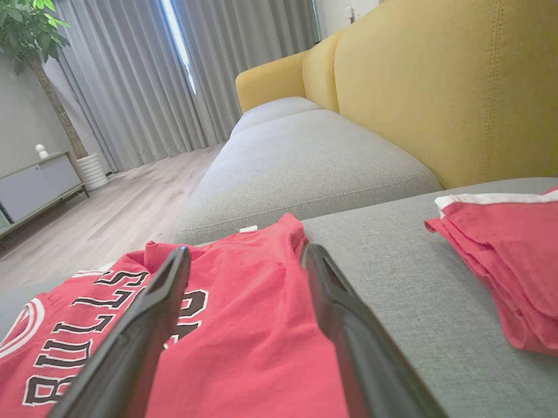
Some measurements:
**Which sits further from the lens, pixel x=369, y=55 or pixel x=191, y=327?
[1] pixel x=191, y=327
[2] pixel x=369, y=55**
[2] pixel x=369, y=55

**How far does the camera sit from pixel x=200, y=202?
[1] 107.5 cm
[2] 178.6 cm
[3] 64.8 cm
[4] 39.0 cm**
[3] 64.8 cm

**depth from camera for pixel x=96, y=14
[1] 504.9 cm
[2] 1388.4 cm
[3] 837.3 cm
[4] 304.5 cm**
[4] 304.5 cm

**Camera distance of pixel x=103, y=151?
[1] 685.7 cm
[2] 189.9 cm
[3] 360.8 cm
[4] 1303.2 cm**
[3] 360.8 cm

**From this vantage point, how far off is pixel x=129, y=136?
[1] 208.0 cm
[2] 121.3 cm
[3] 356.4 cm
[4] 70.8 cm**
[3] 356.4 cm

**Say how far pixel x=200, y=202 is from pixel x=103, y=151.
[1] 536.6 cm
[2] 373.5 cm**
[2] 373.5 cm

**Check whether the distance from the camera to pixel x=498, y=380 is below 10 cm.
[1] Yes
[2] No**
[2] No

